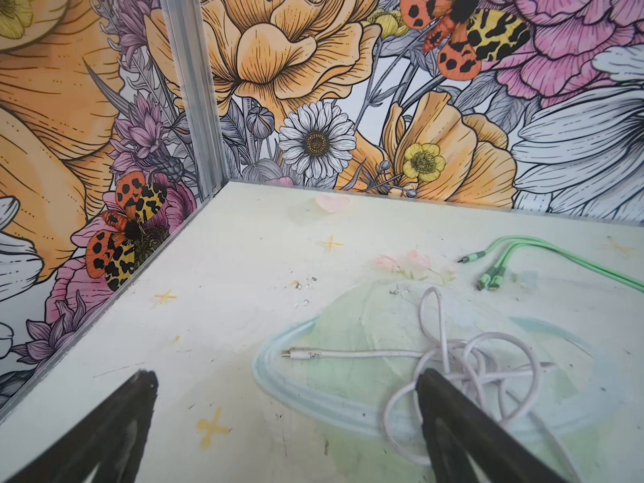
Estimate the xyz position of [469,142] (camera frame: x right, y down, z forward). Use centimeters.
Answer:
(20.7, -13.2, 41.4)

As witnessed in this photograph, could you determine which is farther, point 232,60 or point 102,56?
point 232,60

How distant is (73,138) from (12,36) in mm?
84

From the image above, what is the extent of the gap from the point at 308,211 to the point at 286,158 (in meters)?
0.129

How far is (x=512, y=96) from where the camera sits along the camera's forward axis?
0.375m

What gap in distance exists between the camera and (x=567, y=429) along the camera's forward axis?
8.22 inches

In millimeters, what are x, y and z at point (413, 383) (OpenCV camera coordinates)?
(66, 98, 215)

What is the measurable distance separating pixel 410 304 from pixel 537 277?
14.5 centimetres

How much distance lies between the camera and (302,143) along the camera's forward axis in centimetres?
45.7

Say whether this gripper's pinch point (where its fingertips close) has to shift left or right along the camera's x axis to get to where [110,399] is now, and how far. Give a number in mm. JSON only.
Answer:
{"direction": "left", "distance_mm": 48}

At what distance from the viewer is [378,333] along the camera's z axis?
25.2cm

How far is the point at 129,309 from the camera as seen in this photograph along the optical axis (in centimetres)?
25.1

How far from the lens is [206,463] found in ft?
0.559

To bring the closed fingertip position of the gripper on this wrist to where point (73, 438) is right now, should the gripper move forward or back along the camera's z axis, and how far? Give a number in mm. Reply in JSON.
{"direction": "back", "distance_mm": 34}

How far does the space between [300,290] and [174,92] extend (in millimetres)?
342

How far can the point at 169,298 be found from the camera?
26.5cm

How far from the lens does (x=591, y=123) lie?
380mm

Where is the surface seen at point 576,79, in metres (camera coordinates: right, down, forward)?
(0.295, -0.179, 0.357)

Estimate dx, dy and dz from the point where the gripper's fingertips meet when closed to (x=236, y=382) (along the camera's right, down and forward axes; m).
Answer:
(-0.055, 0.056, 0.115)

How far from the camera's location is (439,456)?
0.092 meters

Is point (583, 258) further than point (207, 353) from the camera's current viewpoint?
Yes

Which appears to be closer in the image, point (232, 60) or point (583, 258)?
point (583, 258)

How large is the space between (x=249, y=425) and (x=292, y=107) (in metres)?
0.400

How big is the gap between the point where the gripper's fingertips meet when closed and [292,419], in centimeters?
12.2

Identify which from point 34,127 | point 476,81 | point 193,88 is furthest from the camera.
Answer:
point 193,88

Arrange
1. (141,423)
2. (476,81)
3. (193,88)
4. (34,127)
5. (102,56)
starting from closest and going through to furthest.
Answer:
(141,423)
(34,127)
(102,56)
(476,81)
(193,88)

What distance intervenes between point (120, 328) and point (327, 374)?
7.67 inches
